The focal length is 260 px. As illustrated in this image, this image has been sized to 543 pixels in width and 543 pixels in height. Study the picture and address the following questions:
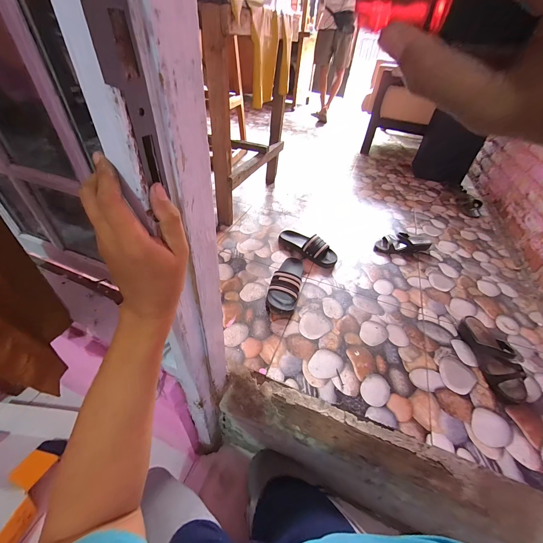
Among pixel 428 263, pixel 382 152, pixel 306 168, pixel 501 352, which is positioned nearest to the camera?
pixel 501 352

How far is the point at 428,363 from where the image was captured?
0.72 metres

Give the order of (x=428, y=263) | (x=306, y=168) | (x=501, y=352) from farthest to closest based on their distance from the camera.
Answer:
(x=306, y=168) → (x=428, y=263) → (x=501, y=352)

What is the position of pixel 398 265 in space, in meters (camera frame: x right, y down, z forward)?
(0.509, -0.026, 1.030)

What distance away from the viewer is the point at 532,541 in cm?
52.4

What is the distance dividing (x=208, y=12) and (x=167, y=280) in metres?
0.84

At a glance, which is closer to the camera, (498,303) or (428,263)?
(498,303)

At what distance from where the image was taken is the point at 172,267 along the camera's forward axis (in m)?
0.25

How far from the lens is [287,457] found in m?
0.73

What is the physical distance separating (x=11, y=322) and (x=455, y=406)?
2.903 ft

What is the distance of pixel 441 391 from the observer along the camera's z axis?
661 millimetres

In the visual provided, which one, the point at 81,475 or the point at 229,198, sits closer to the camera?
the point at 81,475

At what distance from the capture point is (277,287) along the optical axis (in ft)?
2.72

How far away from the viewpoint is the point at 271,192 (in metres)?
1.46

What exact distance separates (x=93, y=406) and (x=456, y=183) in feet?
6.39

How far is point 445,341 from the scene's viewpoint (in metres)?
0.77

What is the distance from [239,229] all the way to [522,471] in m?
1.08

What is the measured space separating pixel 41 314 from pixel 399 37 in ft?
1.67

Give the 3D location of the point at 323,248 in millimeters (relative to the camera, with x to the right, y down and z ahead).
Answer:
(204, -88, 1002)

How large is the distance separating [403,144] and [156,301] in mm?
2799

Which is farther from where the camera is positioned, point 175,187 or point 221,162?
point 221,162

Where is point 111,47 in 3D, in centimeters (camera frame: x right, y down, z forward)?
(-10.5, -14.8, 16.9)

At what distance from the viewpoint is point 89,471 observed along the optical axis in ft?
0.81
